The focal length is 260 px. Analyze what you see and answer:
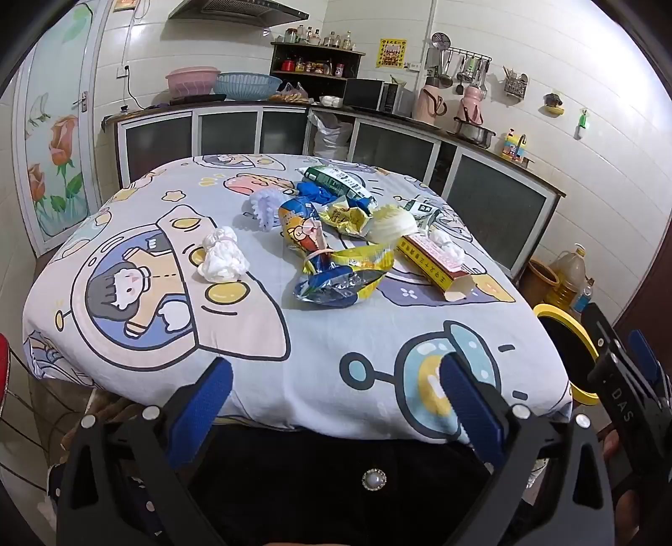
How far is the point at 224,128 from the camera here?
4.134 feet

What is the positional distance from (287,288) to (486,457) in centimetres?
24.0

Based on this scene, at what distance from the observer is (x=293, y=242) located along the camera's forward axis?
0.998 ft

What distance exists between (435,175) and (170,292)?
1522 mm

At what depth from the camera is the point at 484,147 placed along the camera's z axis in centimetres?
117.1

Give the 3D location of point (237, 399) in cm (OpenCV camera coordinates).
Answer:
(-7.8, 9.0, 18.0)

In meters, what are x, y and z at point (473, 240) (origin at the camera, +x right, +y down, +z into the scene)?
(0.306, -0.101, 0.510)

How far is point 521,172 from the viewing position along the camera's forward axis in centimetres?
99.8

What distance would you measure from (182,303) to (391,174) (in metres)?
0.751

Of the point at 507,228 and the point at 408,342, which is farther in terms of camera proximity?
the point at 507,228

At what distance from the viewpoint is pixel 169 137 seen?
3.368 feet

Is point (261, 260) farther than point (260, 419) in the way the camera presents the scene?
Yes

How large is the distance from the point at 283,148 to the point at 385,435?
2000 mm

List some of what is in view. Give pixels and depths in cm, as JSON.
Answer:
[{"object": "crumpled white tissue", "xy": [221, 261], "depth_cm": 25.6}, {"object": "table", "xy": [294, 336], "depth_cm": 22.0}, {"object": "yellow-and-blue snack bag", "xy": [340, 273], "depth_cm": 23.8}, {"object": "long yellow carton", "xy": [437, 265], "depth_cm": 31.5}]

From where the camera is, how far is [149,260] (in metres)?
0.265

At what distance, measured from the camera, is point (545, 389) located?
0.737 feet

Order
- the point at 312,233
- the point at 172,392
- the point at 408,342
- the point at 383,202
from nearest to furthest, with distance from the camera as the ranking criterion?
the point at 172,392, the point at 408,342, the point at 312,233, the point at 383,202

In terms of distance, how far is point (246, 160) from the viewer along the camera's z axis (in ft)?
2.184
